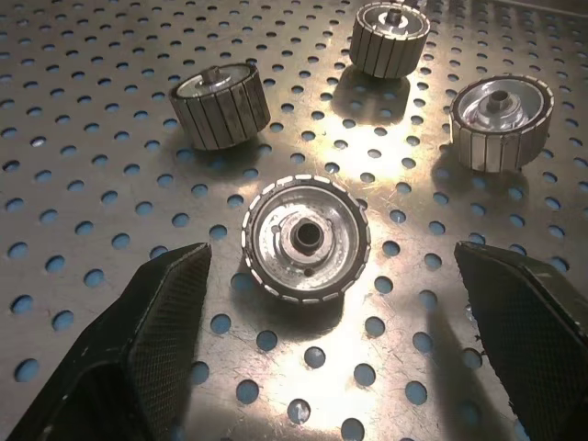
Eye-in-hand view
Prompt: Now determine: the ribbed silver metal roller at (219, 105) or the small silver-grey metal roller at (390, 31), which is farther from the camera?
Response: The small silver-grey metal roller.

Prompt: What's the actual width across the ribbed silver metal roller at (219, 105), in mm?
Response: ~34 millimetres.

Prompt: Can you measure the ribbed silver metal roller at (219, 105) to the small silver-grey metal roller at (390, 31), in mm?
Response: ~102 millimetres.

